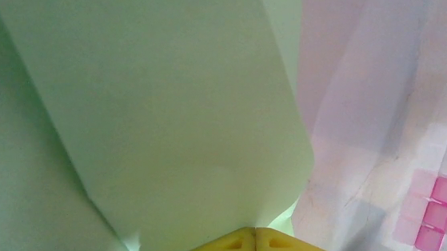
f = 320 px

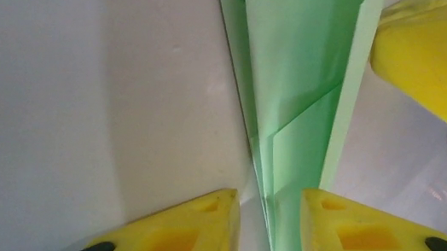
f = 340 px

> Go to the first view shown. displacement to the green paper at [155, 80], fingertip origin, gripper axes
It needs 1.9 cm to the left, 5.5 cm up and 1.3 cm back.
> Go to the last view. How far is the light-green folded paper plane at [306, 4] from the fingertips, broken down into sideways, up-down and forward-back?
0.9 cm to the right, 5.3 cm up and 1.5 cm forward, relative to the hand.
